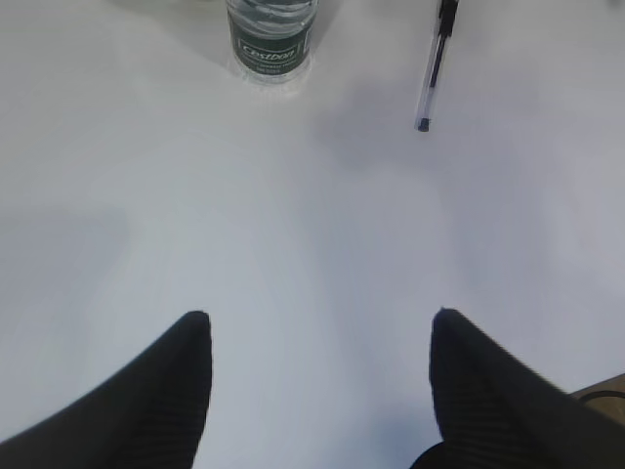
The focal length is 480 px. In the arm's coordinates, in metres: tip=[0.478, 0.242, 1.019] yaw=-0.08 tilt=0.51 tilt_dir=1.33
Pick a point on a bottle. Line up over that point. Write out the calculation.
Bottle: at (270, 29)
Spot straight below the gripper: (288, 304)
Error right in the image ≈ -0.017 m
Error up in the image ≈ 0.170 m
Image right, in the arm's axes = (cos(yaw), sin(yaw)) = (cos(-0.08), sin(-0.08)) = (0.997, -0.080)
Image up, in the arm's axes = (-sin(yaw), cos(yaw)) = (0.080, 0.997)
Move = error right × image right + error up × image up = -0.017 × (0.997, -0.080) + 0.170 × (0.080, 0.997) = (-0.003, 0.171) m
Goal = tip + move = (0.478, 0.242) + (-0.003, 0.171) = (0.475, 0.413) m
Distance to move = √((-0.003)² + 0.171²) = 0.171 m
Lined up before moving (within 0.02 m)? 0.171 ≥ 0.02, so no
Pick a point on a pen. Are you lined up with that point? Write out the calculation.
Pen: at (426, 92)
Spot straight below the gripper: (288, 304)
Error right in the image ≈ 0.109 m
Error up in the image ≈ 0.170 m
Image right, in the arm's axes = (cos(yaw), sin(yaw)) = (cos(-0.08), sin(-0.08)) = (0.997, -0.080)
Image up, in the arm's axes = (-sin(yaw), cos(yaw)) = (0.080, 0.997)
Move = error right × image right + error up × image up = 0.109 × (0.997, -0.080) + 0.170 × (0.080, 0.997) = (0.122, 0.161) m
Goal = tip + move = (0.478, 0.242) + (0.122, 0.161) = (0.600, 0.403) m
Distance to move = √(0.122² + 0.161²) = 0.202 m
Lined up (within 0.02 m)? 0.202 ≥ 0.02, so no
